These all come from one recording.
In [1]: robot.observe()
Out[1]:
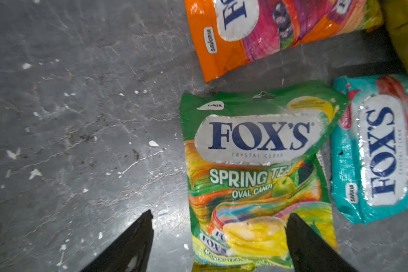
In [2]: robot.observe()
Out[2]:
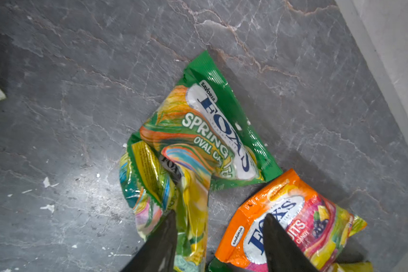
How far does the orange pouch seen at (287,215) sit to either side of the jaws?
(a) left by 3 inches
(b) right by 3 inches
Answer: (b) right by 3 inches
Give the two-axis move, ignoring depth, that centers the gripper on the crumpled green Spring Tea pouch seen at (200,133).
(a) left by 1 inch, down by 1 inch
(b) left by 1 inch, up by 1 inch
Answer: (b) left by 1 inch, up by 1 inch
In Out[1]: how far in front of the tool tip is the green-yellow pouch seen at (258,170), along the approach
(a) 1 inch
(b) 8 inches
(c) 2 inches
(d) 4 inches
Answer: (a) 1 inch
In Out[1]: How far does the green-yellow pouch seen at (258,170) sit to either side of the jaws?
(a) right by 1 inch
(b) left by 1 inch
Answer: (a) right by 1 inch
